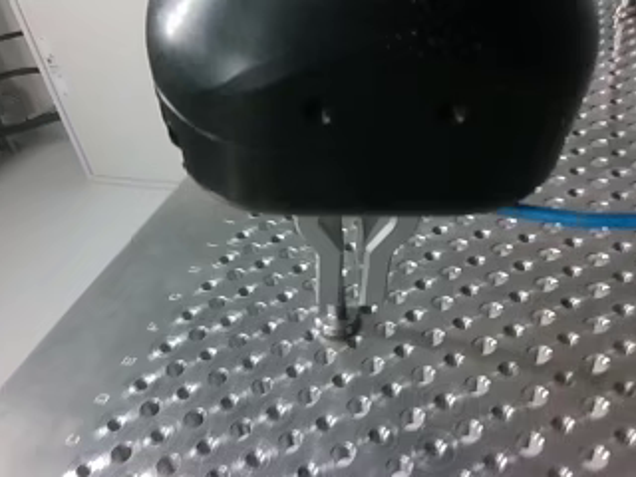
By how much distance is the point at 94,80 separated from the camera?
5.048 feet

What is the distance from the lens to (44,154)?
1.989 meters

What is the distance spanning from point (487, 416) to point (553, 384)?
2.9cm

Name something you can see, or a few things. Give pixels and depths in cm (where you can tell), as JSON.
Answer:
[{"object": "table", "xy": [474, 398], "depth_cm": 22.5}, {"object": "cable", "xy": [613, 219]}]

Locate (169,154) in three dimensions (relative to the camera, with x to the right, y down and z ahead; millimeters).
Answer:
(-397, -226, 1616)

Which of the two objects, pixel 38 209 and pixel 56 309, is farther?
pixel 38 209

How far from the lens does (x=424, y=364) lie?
24.0cm

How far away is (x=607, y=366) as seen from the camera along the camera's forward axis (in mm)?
230

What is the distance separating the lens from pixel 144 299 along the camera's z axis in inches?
11.50

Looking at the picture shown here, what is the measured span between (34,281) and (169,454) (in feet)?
4.599

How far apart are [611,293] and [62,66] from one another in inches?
61.80

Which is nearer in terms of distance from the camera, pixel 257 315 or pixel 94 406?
pixel 94 406

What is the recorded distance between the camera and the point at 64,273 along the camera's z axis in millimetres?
1480

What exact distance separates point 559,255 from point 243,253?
0.499 ft

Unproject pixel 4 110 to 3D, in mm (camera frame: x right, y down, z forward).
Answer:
(-1028, -421, 1979)

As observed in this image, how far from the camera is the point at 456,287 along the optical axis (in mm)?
271

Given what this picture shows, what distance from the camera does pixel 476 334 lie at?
24.9cm

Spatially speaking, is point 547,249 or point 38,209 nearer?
point 547,249
